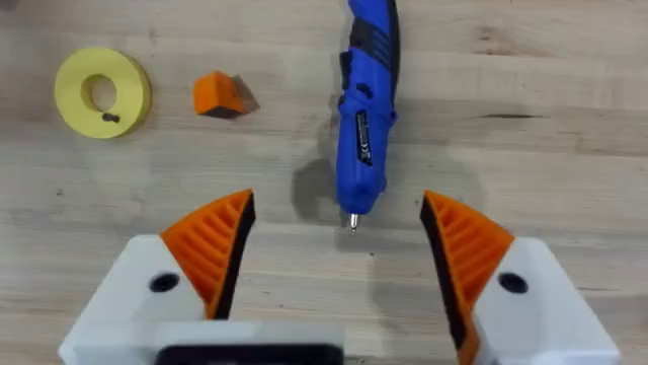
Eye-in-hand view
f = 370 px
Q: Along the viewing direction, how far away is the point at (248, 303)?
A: 15.7 inches
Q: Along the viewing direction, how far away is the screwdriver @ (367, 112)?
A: 13.0 inches
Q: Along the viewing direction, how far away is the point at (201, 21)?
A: 14.5 inches
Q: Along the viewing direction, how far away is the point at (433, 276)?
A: 15.3 inches
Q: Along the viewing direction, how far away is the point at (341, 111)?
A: 13.3 inches
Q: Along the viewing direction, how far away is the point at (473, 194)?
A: 14.9 inches
